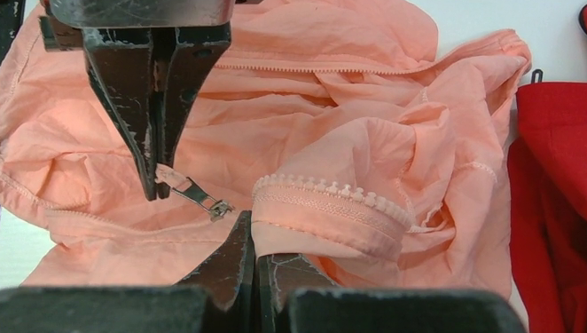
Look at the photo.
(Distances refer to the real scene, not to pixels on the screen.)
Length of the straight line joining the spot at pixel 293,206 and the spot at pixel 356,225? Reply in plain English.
Estimated: 0.017 m.
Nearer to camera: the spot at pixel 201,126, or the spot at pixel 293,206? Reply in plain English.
It looks like the spot at pixel 293,206 is nearer.
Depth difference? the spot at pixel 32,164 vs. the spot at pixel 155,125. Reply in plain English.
About 0.126 m.
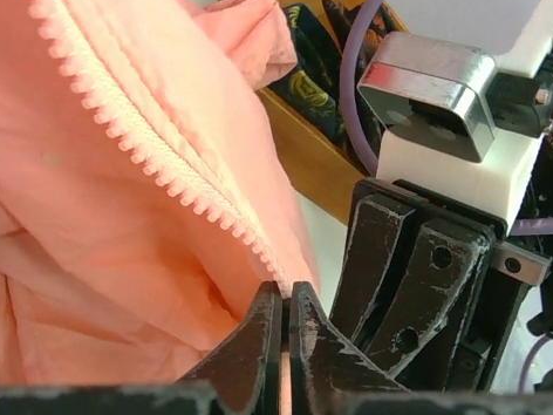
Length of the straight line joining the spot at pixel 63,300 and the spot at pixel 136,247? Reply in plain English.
Estimated: 0.045 m.
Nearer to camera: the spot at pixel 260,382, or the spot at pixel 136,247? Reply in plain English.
It looks like the spot at pixel 260,382 is nearer.
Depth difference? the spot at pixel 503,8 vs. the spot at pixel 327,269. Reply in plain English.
About 0.218 m.
